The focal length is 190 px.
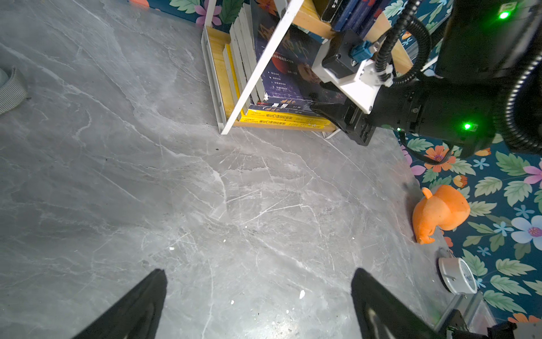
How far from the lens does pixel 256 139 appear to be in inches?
14.67

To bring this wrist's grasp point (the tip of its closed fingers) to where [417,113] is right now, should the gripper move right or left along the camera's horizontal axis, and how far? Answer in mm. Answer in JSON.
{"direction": "right", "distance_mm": 176}

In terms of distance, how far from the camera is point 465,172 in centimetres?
61.9

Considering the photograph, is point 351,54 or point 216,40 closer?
point 351,54

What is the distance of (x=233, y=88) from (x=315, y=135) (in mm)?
238

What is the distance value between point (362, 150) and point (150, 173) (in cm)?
54.4

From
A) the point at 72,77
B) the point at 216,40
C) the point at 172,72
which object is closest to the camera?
the point at 72,77

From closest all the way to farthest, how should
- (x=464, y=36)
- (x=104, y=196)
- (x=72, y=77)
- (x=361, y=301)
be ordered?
(x=361, y=301)
(x=464, y=36)
(x=104, y=196)
(x=72, y=77)

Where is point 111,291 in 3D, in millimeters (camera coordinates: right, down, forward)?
(-157, 119, 200)

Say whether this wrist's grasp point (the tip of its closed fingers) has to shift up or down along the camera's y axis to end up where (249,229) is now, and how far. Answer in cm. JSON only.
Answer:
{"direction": "down", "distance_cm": 3.5}

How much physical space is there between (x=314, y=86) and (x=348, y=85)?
5.45 inches

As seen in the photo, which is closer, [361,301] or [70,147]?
[361,301]

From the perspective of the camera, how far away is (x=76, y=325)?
0.590ft

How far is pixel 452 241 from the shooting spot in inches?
25.92

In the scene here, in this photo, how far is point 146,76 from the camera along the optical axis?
306 millimetres

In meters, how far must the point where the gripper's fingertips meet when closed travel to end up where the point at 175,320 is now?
0.191

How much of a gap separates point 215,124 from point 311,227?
0.253m

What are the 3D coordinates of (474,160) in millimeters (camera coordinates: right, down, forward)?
(682, -34, 600)

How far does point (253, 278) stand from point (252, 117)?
235 mm

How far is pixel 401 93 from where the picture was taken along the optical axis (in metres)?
0.220

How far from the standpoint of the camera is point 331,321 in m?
0.316

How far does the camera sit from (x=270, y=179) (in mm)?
355

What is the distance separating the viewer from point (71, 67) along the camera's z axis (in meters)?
0.257

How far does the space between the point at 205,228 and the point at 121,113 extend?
192 mm

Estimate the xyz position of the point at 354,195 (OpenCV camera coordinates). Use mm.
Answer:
(230, 53, 461)

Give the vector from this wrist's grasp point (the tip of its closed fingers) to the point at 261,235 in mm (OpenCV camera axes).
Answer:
(4, 46, 214)

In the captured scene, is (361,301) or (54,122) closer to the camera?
(361,301)
